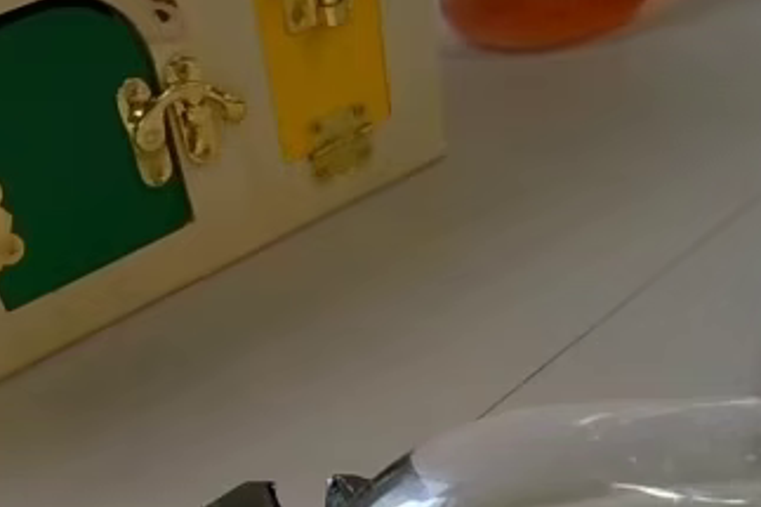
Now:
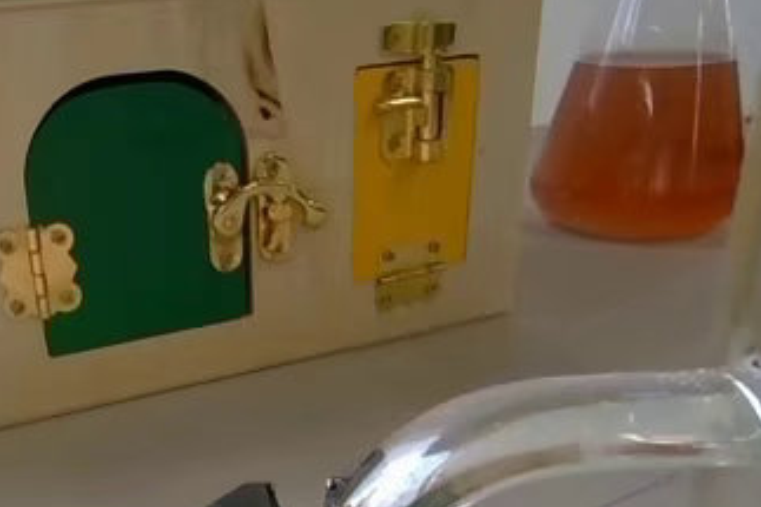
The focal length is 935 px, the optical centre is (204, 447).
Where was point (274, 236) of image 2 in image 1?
[199, 139]
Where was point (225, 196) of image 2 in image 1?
[141, 111]
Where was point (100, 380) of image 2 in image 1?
[61, 322]
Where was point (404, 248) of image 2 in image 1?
[329, 118]
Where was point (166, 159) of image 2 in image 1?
[73, 87]
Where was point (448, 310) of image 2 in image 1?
[385, 167]
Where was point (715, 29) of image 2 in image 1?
out of view
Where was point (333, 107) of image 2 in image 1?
out of view
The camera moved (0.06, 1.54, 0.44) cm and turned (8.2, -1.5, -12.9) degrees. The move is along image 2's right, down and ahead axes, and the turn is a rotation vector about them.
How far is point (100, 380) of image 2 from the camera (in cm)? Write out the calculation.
Same point in image 1: (61, 322)
Lens distortion: small
With the camera's turn undone = (61, 322) rotated by (-8.2, 1.5, 12.9) degrees = (103, 430)
Parallax in y = 430 − 380 = 50 px
Pixels from centre = 430 − 447 = -17 px
Depth = (focal length × move down − pixels from centre × move ahead) ÷ parallax = (935 × 1.54 − (-17) × 0.44) ÷ 50 = (1439.9 − (-7.48)) ÷ 50 = 1447.38 ÷ 50 = 28.9 cm
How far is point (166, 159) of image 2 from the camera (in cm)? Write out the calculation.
Same point in image 1: (73, 87)
Lens distortion: small
With the camera's turn undone = (73, 87) rotated by (-8.2, 1.5, 12.9) degrees = (168, 217)
Parallax in y = 217 − 159 = 58 px
Pixels from centre = 217 − 447 = -230 px
Depth = (focal length × move down − pixels from centre × move ahead) ÷ parallax = (935 × 1.54 − (-230) × 0.44) ÷ 58 = (1439.9 − (-101.2)) ÷ 58 = 1541.1 ÷ 58 = 26.6 cm
